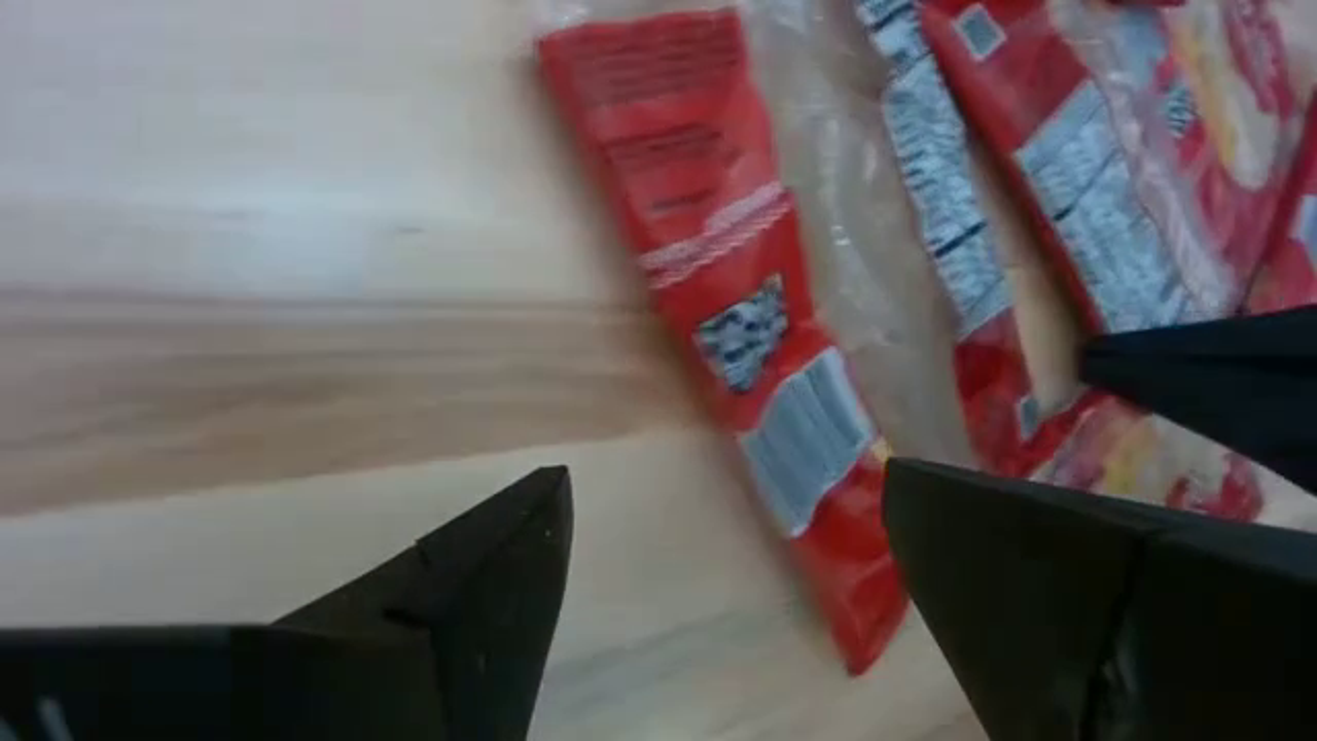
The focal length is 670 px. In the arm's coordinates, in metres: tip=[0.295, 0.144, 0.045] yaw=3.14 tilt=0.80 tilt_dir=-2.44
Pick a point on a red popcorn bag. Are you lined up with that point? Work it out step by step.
Red popcorn bag: at (647, 75)
Spot straight below the gripper: (604, 489)
Gap right in the picture ≈ -0.002 m
Gap up in the picture ≈ 0.082 m
Picture right, in the arm's axes = (cos(yaw), sin(yaw)) = (cos(3.14), sin(3.14)) = (-1.000, 0.002)
Picture up, in the arm's axes = (-sin(yaw), cos(yaw)) = (-0.002, -1.000)
Move = gap right * picture right + gap up * picture up = -0.002 * (-1.000, 0.002) + 0.082 * (-0.002, -1.000) = (0.002, -0.082) m
Goal = tip + move = (0.295, 0.144) + (0.002, -0.082) = (0.297, 0.062) m
Length of the move = sqrt(0.002^2 + (-0.082)^2) = 0.082 m
Lined up (within 0.02 m)? 0.082 >= 0.02, so no
